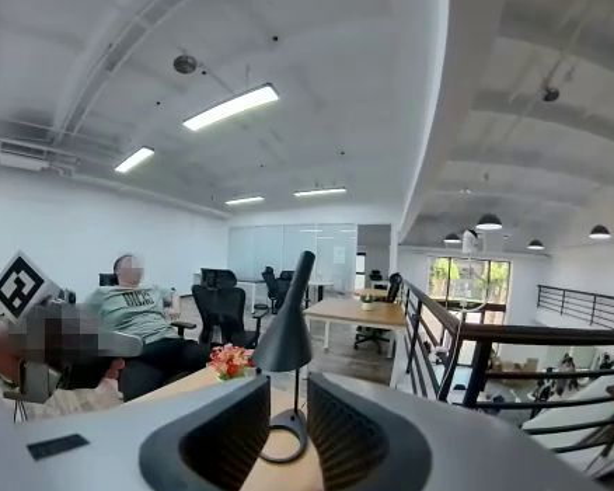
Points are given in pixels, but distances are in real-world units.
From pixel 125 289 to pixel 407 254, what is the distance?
6728mm

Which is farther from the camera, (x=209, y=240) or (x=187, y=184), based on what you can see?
(x=209, y=240)

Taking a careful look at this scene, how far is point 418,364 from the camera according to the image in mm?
1598

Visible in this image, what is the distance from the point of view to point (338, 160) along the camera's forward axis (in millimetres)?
4781

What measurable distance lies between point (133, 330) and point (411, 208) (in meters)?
3.638

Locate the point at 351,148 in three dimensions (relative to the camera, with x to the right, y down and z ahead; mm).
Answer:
(912, -2006, 4221)

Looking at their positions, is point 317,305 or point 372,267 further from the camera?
point 372,267

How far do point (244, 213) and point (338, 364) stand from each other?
17.394 ft

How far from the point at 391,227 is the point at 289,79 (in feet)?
13.026

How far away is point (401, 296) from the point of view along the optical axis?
11.435ft

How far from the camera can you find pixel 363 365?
2343 mm

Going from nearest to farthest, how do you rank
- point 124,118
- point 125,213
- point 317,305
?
point 317,305
point 124,118
point 125,213

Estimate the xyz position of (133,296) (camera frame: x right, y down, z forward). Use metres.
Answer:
(-1.245, 0.336, 1.211)

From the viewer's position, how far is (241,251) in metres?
6.220

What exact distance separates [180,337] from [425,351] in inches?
74.83

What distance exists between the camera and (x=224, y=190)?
6.536 m

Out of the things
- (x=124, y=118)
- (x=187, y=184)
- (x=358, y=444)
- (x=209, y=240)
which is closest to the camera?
(x=358, y=444)

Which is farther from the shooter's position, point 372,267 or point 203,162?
point 372,267

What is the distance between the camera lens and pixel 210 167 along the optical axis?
16.763 ft

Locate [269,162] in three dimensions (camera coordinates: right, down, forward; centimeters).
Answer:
(-86.6, -202.0, 495.3)

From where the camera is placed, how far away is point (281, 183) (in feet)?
19.668

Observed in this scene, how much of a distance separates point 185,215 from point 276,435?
641.7 centimetres

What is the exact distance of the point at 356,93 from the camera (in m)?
2.753
